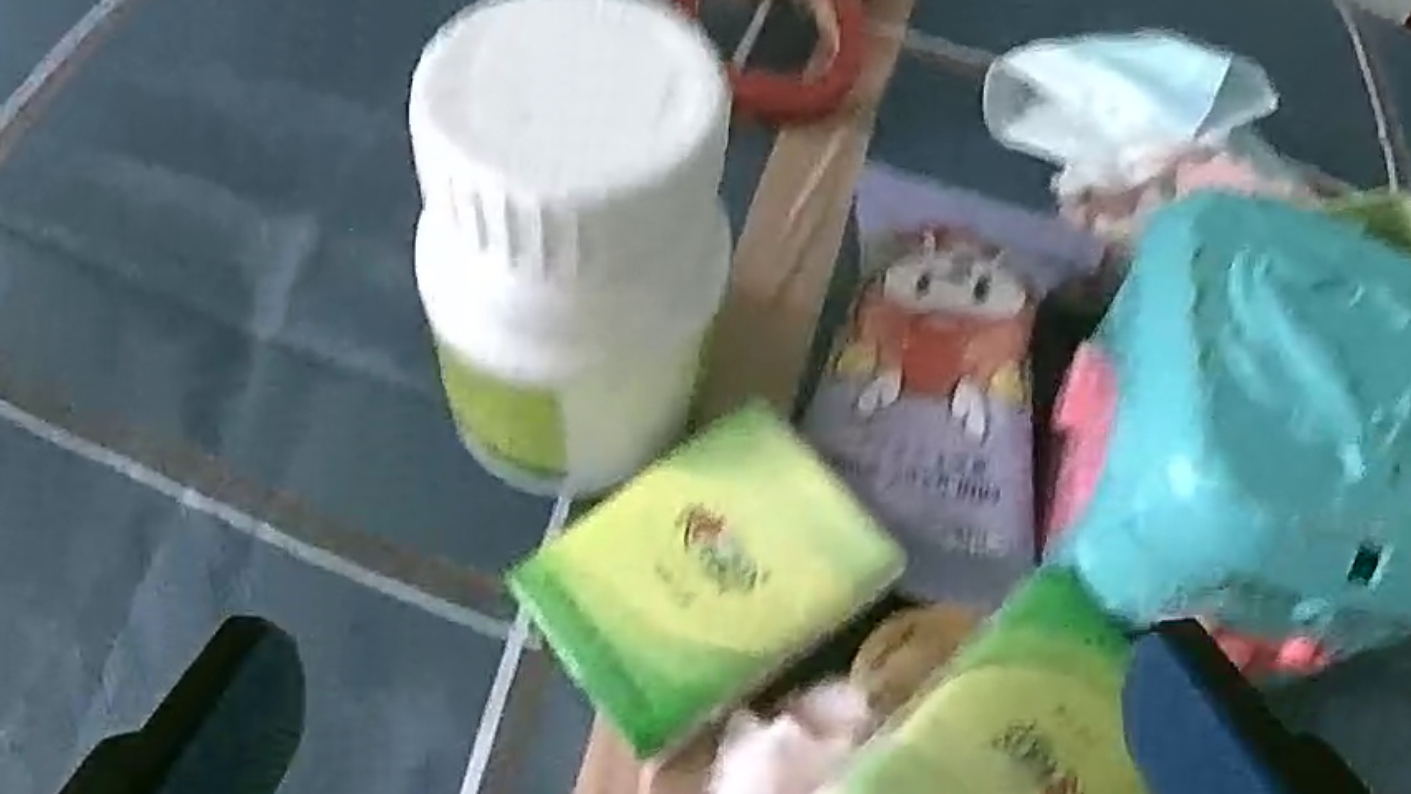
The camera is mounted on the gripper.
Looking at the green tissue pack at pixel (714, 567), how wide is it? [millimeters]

Around 62 millimeters across.

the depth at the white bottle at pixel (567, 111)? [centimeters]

Maybe 15.0 centimeters.

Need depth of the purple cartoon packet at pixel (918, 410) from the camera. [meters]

The purple cartoon packet at pixel (918, 410) sits about 0.214 meters away.

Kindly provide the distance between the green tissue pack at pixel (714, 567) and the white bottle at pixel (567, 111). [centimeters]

The distance is about 8.8 centimeters.

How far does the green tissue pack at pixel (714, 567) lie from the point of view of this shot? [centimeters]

Close to 18.6 centimeters.

